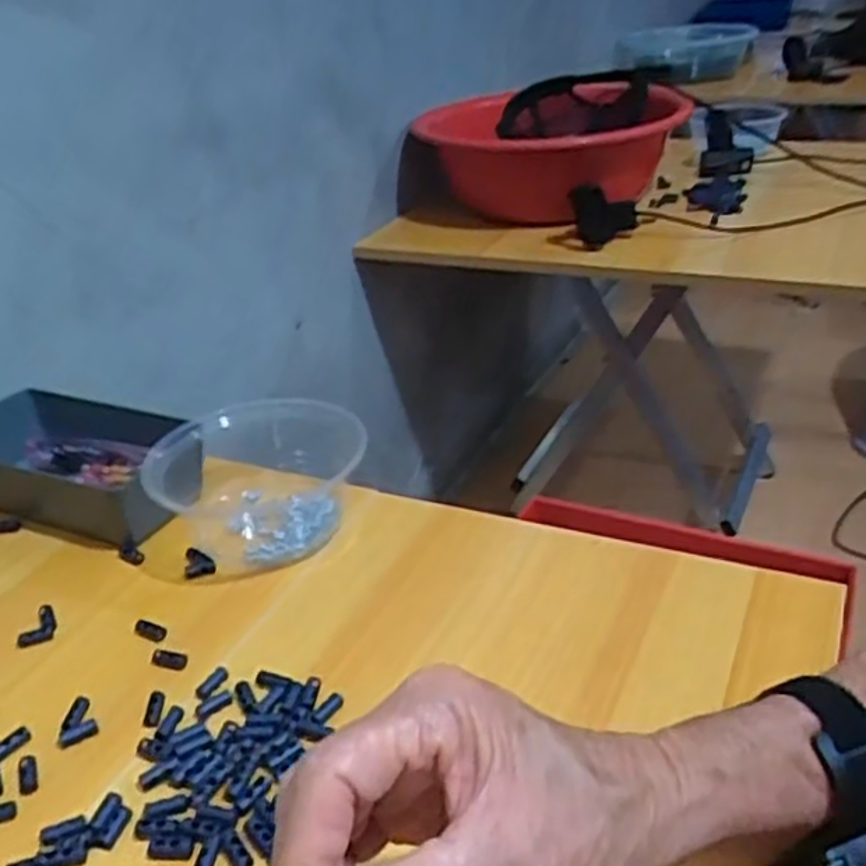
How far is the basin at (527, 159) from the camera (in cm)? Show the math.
Edges: (402, 154), (688, 119)
Physical span ≈ 38.3 cm
Apparent span = √((688 - 402)² + (154 - 119)²) = 288 px
Focal length ≈ 880 px
Distance = focal length · physical span / apparent span = 880 · 38.3 / 288 = 117.0 cm
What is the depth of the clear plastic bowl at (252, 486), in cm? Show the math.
Edges: (140, 465), (358, 465)
Physical span ≈ 14.5 cm
Apparent span = 358 - 140 = 218 px
Distance = focal length · physical span / apparent span = 880 · 14.5 / 218 = 58.5 cm
